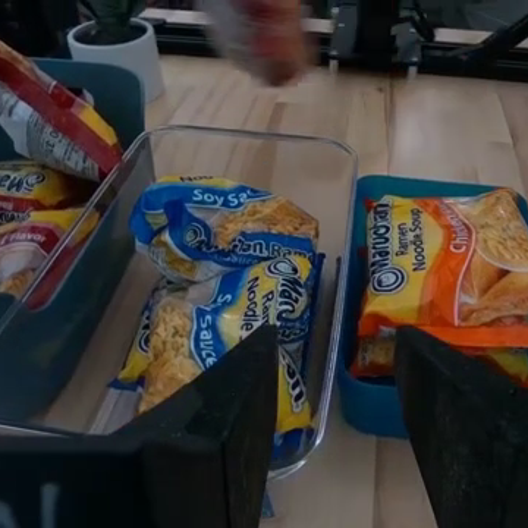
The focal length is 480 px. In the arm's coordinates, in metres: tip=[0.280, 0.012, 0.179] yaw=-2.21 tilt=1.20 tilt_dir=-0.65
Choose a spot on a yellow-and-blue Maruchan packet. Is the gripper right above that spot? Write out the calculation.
Yellow-and-blue Maruchan packet: pixel (204, 317)
Spot straight below the gripper: below the picture
Offset right in the picture ≈ -0.058 m
Offset up in the picture ≈ 0.099 m
Picture right, in the arm's axes = (cos(yaw), sin(yaw)) = (cos(-2.21), sin(-2.21)) = (-0.597, -0.803)
Picture up, in the arm's axes = (-sin(yaw), cos(yaw)) = (0.803, -0.597)
Move = offset right × picture right + offset up × picture up = -0.058 × (-0.597, -0.803) + 0.099 × (0.803, -0.597) = (0.114, -0.013) m
Goal = tip + move = (0.280, 0.012) + (0.114, -0.013) = (0.394, -0.001) m
Length of the move = √(0.114² + (-0.013)²) = 0.115 m
Lined up (within 0.02 m)? 0.115 ≥ 0.02, so no
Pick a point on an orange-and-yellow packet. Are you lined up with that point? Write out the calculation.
Orange-and-yellow packet: pixel (462, 280)
Spot straight below the gripper: below the picture
Offset right in the picture ≈ 0.086 m
Offset up in the picture ≈ 0.135 m
Picture right, in the arm's axes = (cos(yaw), sin(yaw)) = (cos(-2.21), sin(-2.21)) = (-0.597, -0.803)
Picture up, in the arm's axes = (-sin(yaw), cos(yaw)) = (0.803, -0.597)
Move = offset right × picture right + offset up × picture up = 0.086 × (-0.597, -0.803) + 0.135 × (0.803, -0.597) = (0.057, -0.150) m
Goal = tip + move = (0.280, 0.012) + (0.057, -0.150) = (0.337, -0.138) m
Length of the move = √(0.057² + (-0.150)²) = 0.160 m
Lined up (within 0.02 m)? 0.160 ≥ 0.02, so no
